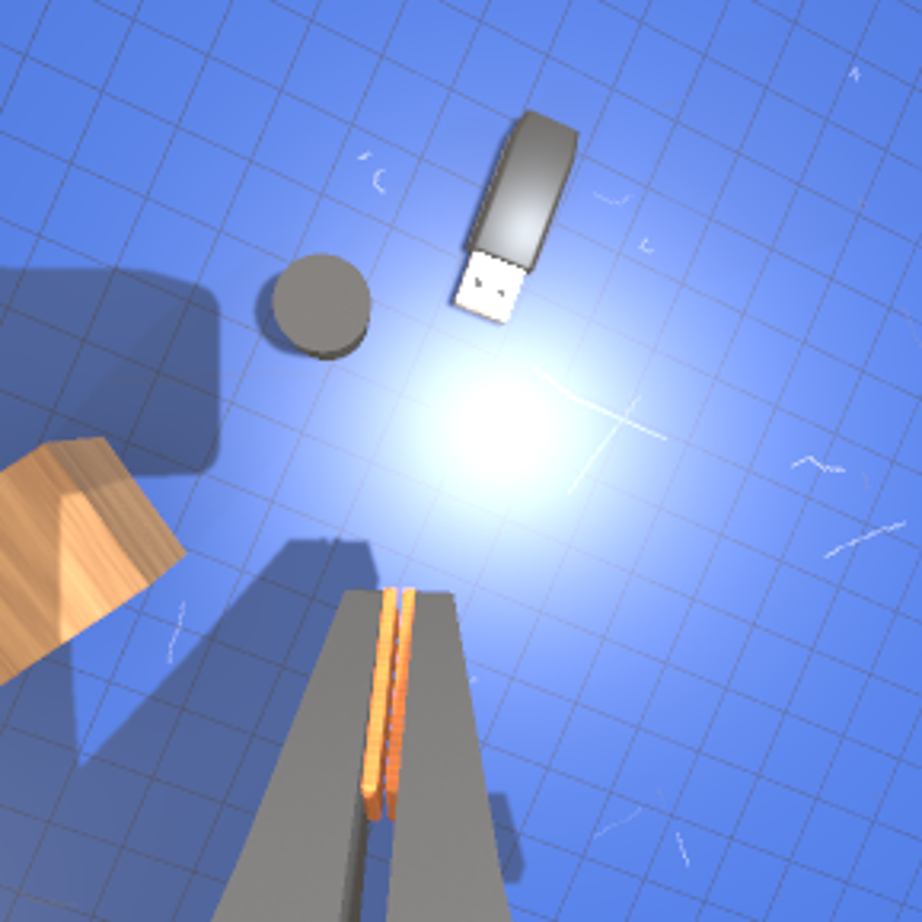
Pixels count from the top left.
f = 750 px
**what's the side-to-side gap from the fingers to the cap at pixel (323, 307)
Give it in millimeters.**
17 mm to the left

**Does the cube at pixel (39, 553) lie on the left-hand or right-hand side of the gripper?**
Left

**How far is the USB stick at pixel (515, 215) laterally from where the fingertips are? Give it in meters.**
0.019 m to the right

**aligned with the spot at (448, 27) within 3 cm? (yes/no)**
No

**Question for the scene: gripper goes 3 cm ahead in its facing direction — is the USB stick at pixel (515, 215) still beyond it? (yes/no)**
Yes

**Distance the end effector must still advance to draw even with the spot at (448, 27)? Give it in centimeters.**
11.0 cm

